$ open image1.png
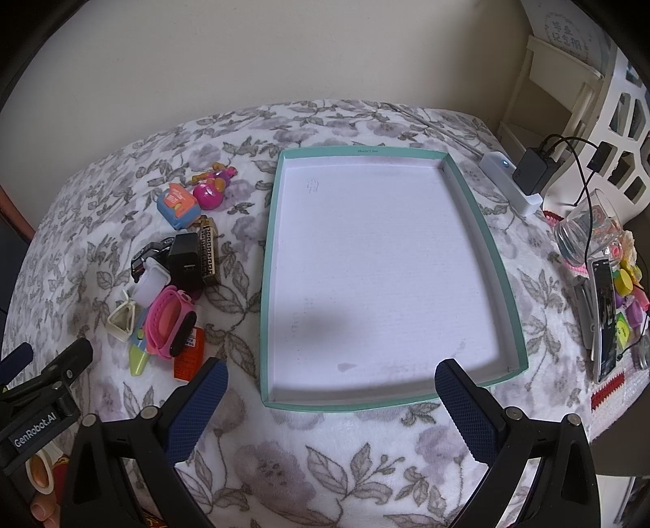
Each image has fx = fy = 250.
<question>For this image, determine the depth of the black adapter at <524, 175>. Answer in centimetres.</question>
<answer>Roughly 24.3 centimetres</answer>
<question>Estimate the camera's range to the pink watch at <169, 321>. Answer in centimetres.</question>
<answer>Roughly 20.8 centimetres</answer>
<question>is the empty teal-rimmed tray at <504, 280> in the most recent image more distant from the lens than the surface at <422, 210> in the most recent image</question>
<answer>No</answer>
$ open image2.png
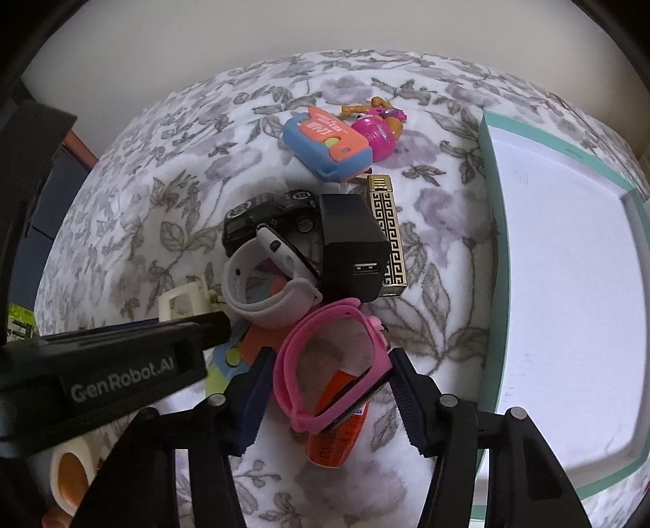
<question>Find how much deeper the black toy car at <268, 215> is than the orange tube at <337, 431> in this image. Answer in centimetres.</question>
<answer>Roughly 4.1 centimetres</answer>
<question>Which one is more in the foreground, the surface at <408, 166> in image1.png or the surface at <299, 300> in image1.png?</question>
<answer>The surface at <299, 300> in image1.png</answer>
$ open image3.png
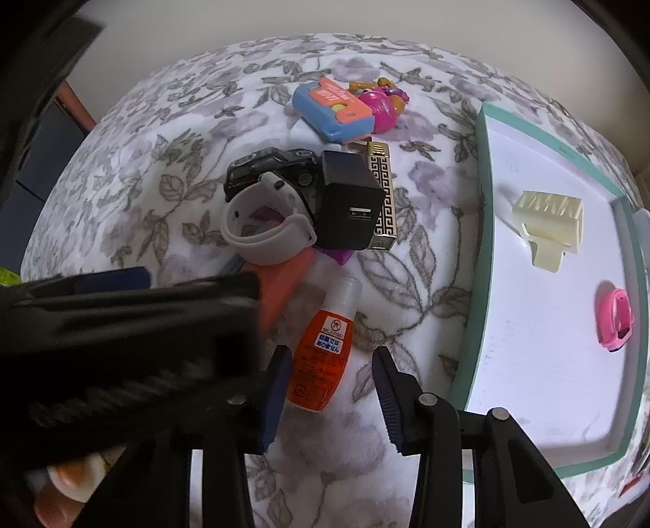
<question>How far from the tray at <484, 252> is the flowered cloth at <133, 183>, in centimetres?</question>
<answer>Roughly 34.5 centimetres</answer>
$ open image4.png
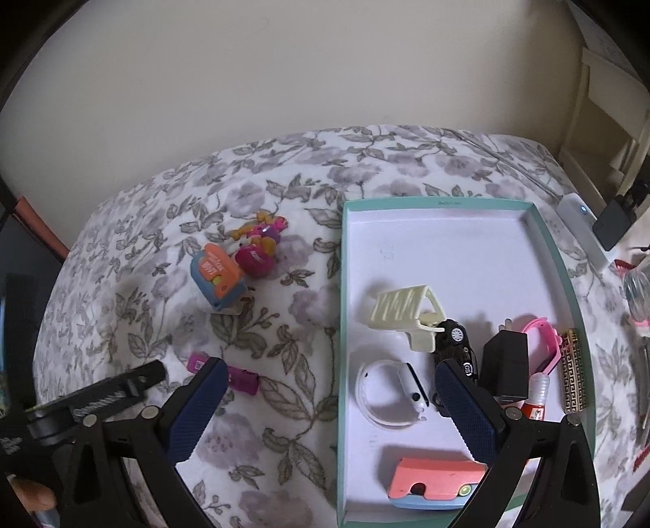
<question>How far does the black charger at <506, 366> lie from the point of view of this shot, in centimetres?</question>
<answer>Roughly 13.5 centimetres</answer>
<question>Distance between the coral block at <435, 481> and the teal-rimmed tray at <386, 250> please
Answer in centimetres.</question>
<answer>Roughly 21.0 centimetres</answer>
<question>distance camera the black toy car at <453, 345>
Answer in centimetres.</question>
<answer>Roughly 16.1 centimetres</answer>
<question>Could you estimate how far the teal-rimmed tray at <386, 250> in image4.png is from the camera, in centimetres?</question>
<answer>Roughly 24.3 centimetres</answer>
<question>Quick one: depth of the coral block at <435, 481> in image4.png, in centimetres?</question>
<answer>Roughly 12.2 centimetres</answer>
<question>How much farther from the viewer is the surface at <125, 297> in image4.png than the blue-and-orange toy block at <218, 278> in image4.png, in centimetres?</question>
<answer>Roughly 7.7 centimetres</answer>
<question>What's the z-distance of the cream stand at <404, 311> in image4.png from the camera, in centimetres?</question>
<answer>Roughly 16.1 centimetres</answer>
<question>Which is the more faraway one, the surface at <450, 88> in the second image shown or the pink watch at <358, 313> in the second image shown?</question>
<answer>The surface at <450, 88> in the second image shown</answer>
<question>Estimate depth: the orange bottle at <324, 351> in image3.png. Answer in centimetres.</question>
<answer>Roughly 12.2 centimetres</answer>
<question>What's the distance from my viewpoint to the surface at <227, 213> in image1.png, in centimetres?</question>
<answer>Roughly 28.1 centimetres</answer>
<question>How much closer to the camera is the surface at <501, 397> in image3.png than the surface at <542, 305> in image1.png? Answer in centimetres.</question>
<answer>9.9 centimetres</answer>
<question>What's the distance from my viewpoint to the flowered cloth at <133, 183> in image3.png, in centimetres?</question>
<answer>Roughly 20.7 centimetres</answer>
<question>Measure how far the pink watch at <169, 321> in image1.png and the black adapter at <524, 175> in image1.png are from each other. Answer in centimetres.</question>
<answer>Roughly 47.0 centimetres</answer>
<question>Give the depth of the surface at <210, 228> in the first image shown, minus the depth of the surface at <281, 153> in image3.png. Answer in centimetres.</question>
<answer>9.4 centimetres</answer>
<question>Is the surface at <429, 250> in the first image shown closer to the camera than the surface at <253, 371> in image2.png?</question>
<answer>No</answer>
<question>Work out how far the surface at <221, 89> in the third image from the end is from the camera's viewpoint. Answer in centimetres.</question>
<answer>Roughly 31.4 centimetres</answer>
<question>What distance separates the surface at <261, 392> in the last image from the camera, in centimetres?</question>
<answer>Roughly 19.9 centimetres</answer>
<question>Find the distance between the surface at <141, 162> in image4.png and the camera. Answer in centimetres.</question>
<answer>Roughly 45.6 centimetres</answer>
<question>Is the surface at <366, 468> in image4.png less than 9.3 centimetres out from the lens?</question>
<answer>No</answer>
